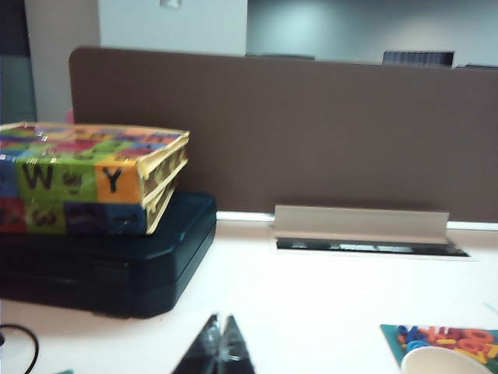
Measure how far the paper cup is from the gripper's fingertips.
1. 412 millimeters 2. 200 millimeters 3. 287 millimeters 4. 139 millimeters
3.
